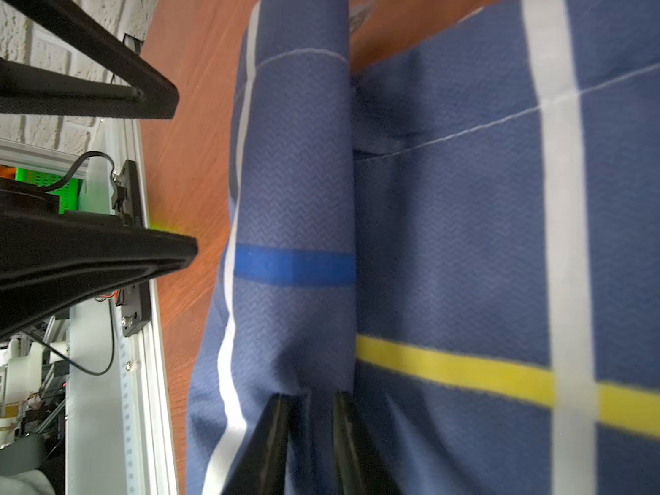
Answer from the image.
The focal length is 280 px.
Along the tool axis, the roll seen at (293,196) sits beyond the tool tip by 2.3 cm.
